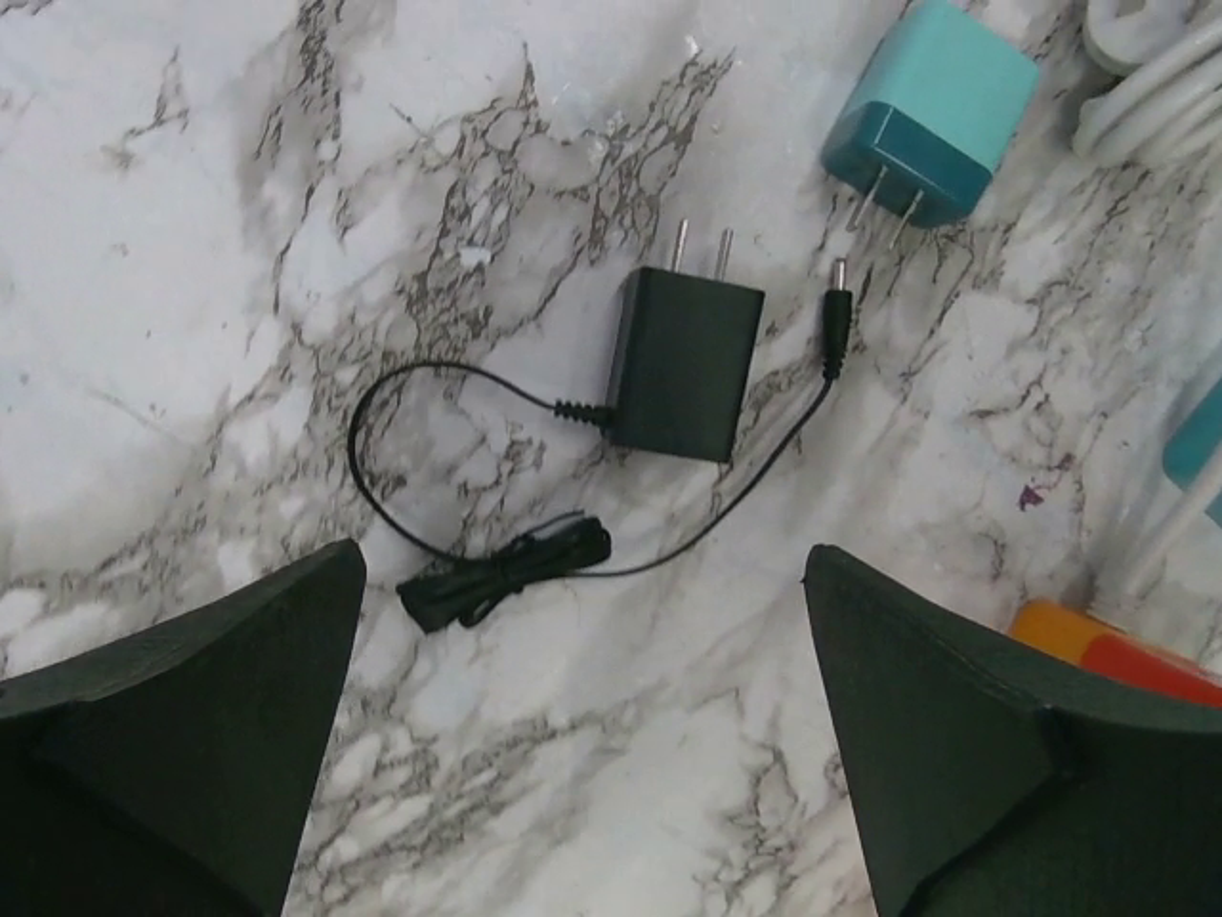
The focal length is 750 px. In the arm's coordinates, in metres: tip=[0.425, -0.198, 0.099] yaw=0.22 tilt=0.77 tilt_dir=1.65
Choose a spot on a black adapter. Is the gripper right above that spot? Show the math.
Black adapter: pixel (684, 344)
Going straight down, the gripper lands at: (560, 500)
Offset right in the image ≈ 0.032 m
Offset up in the image ≈ 0.045 m
Image right, in the arm's axes = (cos(yaw), sin(yaw)) = (cos(0.22), sin(0.22)) = (0.976, 0.218)
Image up, in the arm's axes = (-sin(yaw), cos(yaw)) = (-0.218, 0.976)
Move = offset right × image right + offset up × image up = 0.032 × (0.976, 0.218) + 0.045 × (-0.218, 0.976) = (0.021, 0.051) m
Target = tip + move = (0.425, -0.198) + (0.021, 0.051) = (0.446, -0.147) m
Length of the move = √(0.021² + 0.051²) = 0.055 m
Lined up (within 0.02 m)? 0.055 ≥ 0.02, so no
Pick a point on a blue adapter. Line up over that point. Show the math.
Blue adapter: pixel (927, 125)
Going straight down, the gripper lands at: (560, 500)
Offset right in the image ≈ 0.096 m
Offset up in the image ≈ 0.104 m
Image right, in the arm's axes = (cos(yaw), sin(yaw)) = (cos(0.22), sin(0.22)) = (0.976, 0.218)
Image up, in the arm's axes = (-sin(yaw), cos(yaw)) = (-0.218, 0.976)
Move = offset right × image right + offset up × image up = 0.096 × (0.976, 0.218) + 0.104 × (-0.218, 0.976) = (0.071, 0.122) m
Target = tip + move = (0.425, -0.198) + (0.071, 0.122) = (0.496, -0.076) m
Length of the move = √(0.071² + 0.122²) = 0.141 m
Lined up before moving (within 0.02 m)? 0.141 ≥ 0.02, so no
